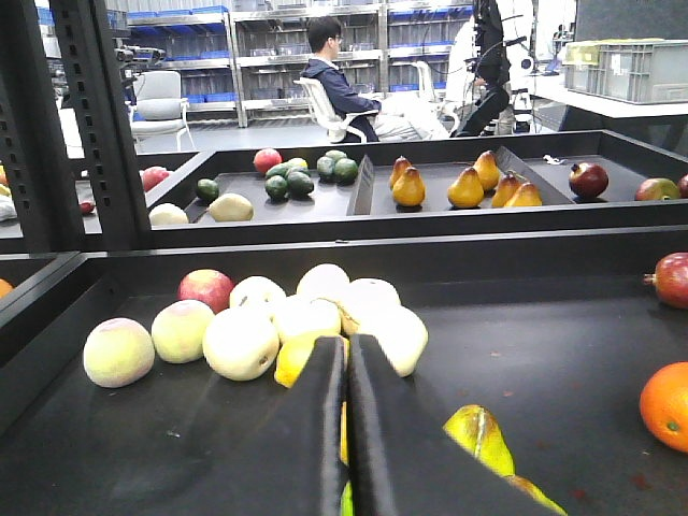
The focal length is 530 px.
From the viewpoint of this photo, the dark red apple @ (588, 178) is 1131 mm away.
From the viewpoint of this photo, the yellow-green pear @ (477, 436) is 401 mm away.
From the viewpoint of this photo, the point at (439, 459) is 71 mm away.
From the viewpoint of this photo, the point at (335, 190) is 1368 mm away.
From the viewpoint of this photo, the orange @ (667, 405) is 462 mm away.
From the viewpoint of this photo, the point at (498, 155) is 1533 mm away.
